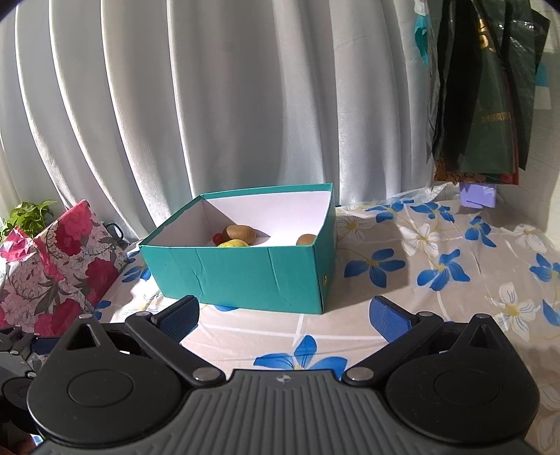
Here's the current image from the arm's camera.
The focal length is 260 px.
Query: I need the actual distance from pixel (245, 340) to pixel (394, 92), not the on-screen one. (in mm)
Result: 546
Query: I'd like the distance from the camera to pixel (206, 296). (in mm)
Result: 383
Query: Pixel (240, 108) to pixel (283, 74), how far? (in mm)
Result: 117
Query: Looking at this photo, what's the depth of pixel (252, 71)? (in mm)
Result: 462
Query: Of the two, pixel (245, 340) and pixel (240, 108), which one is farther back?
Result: pixel (240, 108)
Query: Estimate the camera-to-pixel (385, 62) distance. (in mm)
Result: 425
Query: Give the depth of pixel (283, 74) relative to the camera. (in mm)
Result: 471
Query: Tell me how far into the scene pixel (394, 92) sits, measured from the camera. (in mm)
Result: 461
